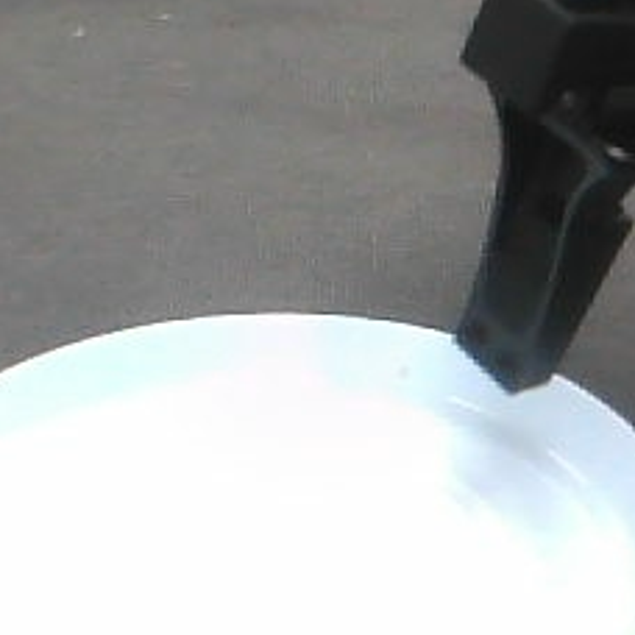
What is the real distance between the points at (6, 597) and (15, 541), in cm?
2.2
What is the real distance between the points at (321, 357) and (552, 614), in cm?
12.1
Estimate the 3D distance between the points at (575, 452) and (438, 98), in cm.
36.3
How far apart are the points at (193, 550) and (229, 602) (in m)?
0.023
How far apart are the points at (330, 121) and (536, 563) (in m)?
0.376
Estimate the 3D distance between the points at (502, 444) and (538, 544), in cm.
4.7
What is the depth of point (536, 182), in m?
0.279
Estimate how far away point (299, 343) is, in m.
0.398
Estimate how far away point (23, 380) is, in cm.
36.8
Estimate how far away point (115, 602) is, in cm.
30.3
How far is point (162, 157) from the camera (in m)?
0.615
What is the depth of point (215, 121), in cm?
65.9
